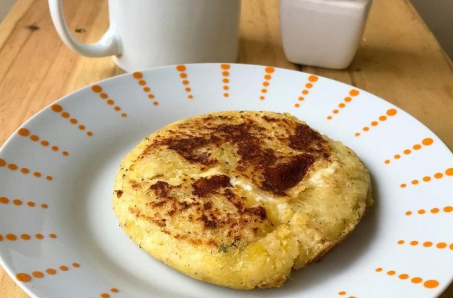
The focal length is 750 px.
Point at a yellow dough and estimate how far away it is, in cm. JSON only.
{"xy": [239, 197], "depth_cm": 32.6}
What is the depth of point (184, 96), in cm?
41.6
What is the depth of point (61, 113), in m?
0.382
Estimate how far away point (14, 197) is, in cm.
32.7
